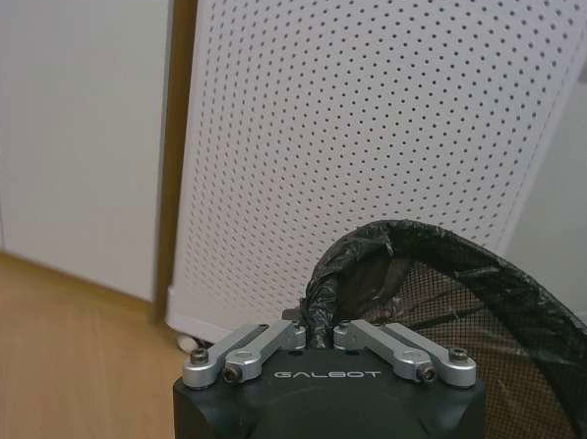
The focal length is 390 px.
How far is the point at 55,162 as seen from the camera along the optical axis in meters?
0.805

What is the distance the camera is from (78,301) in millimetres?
970

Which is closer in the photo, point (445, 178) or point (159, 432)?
point (445, 178)

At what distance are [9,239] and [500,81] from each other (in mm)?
1059

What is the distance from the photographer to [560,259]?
98.8cm

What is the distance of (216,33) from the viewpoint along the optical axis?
610 mm

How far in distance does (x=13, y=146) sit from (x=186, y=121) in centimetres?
40.4

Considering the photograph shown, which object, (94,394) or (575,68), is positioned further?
(94,394)

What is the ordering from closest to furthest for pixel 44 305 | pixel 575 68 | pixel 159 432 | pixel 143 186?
1. pixel 575 68
2. pixel 159 432
3. pixel 143 186
4. pixel 44 305

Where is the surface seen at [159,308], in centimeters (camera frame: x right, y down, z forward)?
(-30.2, 20.3, 87.3)

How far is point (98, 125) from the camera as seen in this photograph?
0.749 metres

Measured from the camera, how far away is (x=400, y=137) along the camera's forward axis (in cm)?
57.7

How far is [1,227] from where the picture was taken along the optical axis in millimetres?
907

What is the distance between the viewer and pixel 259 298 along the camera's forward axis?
733mm

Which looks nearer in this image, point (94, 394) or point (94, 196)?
point (94, 394)

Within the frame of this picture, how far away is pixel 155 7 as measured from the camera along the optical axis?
2.132ft

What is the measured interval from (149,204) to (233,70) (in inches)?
12.66

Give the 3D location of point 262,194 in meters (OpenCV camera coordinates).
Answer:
(-0.053, -0.042, 0.667)

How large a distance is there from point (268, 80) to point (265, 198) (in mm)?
192

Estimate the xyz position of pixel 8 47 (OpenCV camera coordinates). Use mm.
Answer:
(-550, -332, 750)

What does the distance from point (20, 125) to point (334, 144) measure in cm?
66.2

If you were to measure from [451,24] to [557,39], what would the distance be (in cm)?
13.2

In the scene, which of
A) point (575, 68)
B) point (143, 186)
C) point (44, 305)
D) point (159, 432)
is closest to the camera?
point (575, 68)
